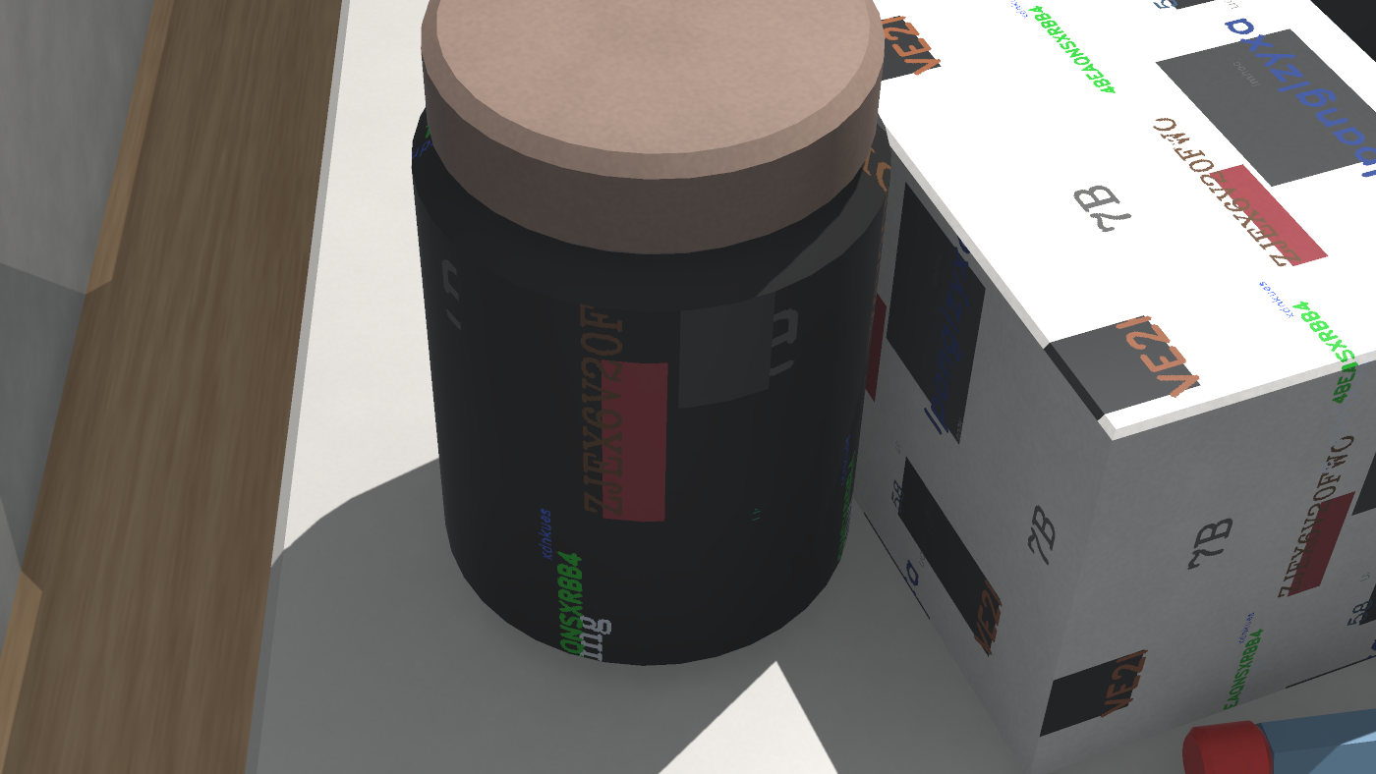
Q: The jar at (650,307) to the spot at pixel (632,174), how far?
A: 1.8 cm.
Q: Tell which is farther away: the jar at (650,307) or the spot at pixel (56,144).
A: The spot at pixel (56,144).
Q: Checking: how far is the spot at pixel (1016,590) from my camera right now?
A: 27.1 cm.
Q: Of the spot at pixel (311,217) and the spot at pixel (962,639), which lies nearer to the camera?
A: The spot at pixel (962,639).
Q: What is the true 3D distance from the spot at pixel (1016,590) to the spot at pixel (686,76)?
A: 8.2 cm.
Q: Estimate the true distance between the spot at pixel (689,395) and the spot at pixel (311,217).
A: 129.8 cm.
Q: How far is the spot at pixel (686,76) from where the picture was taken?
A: 24.0 cm.
